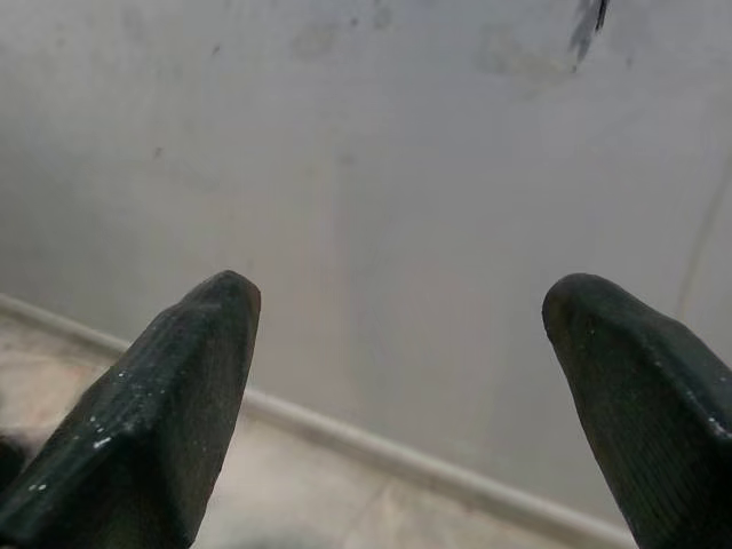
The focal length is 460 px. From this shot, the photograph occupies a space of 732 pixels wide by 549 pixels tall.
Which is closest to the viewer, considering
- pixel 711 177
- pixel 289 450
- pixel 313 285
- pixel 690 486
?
pixel 690 486

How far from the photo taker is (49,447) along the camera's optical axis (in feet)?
0.180

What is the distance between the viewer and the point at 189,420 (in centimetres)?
6.5

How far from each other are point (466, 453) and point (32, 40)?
3.671 feet

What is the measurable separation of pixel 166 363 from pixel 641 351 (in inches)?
2.75

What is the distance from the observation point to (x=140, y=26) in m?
0.774

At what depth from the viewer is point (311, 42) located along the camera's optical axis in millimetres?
626

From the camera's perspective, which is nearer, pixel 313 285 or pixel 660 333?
pixel 660 333

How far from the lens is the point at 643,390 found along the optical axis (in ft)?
0.224

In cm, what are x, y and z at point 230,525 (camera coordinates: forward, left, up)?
(86.9, 25.6, -49.6)

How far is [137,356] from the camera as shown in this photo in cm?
6.5

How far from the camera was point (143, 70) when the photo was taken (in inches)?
31.60

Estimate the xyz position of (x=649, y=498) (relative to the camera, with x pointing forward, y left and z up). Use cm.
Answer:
(6.8, -4.2, -3.5)

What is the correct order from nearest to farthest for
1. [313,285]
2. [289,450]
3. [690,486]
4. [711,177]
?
[690,486], [711,177], [313,285], [289,450]

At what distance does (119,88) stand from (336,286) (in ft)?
1.762

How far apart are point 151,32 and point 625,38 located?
2.330 feet

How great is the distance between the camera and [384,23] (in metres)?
0.570

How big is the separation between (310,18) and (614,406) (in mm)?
650

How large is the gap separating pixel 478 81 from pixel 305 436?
0.801 m

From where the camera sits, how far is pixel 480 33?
0.525 meters

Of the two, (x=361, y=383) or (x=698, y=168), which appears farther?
(x=361, y=383)

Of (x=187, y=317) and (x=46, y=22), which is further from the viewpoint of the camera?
(x=46, y=22)

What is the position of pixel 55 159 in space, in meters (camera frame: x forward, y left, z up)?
(0.998, 0.674, 0.230)
